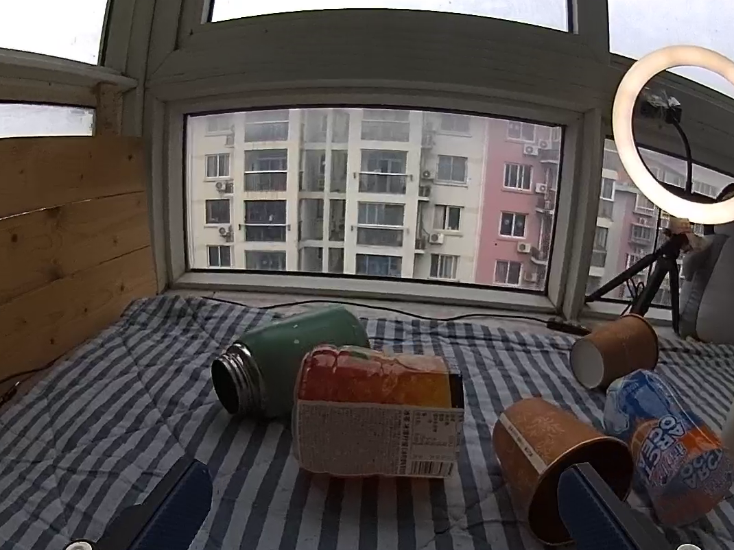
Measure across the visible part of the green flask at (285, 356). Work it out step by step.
Real size ≈ 13.4 cm
Edge pixels: (225, 408), (344, 307)
Size in the image = √((344 − 225)² + (408 − 307)²) = 156 px
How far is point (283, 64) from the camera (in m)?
0.529
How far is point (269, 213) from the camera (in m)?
0.690
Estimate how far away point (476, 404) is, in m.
0.367
